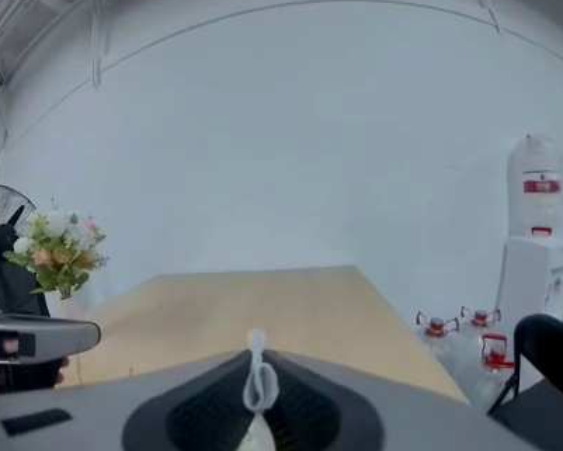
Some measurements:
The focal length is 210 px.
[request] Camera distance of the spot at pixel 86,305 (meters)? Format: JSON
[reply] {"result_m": 1.123}
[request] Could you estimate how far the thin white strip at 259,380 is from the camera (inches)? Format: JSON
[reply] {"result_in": 3.5}
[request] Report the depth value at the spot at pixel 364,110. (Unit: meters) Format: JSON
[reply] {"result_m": 0.869}
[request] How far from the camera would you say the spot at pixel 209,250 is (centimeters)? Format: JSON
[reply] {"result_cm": 98.4}
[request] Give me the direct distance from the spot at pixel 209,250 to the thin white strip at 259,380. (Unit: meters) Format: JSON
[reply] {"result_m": 0.957}
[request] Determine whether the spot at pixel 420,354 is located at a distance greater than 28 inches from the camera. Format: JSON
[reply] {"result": false}
